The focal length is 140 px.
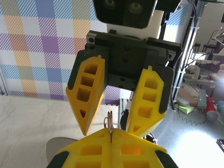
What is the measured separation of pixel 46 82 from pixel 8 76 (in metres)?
0.241

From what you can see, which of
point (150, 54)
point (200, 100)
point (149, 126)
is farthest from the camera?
point (200, 100)

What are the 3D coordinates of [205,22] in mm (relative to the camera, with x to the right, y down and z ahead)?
(2404, -1566, 3419)

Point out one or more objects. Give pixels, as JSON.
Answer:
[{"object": "keyring", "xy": [109, 120]}]

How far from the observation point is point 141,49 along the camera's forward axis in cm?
13.1

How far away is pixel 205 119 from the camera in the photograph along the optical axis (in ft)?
2.257

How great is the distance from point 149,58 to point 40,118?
0.655 meters

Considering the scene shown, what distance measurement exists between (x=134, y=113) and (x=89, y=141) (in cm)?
4.4

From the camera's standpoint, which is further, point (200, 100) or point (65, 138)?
point (200, 100)

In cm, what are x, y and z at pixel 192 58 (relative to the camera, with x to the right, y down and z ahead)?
(40.6, -12.6, 67.5)

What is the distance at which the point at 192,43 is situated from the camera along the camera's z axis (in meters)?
0.638

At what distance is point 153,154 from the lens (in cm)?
6.1

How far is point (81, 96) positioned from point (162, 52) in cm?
8.5

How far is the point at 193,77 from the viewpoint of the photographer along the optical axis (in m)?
1.164

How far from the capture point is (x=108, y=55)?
145 mm

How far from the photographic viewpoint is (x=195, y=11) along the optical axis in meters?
0.580

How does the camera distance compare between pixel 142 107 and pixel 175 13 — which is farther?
pixel 175 13

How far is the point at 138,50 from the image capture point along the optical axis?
13.3 cm
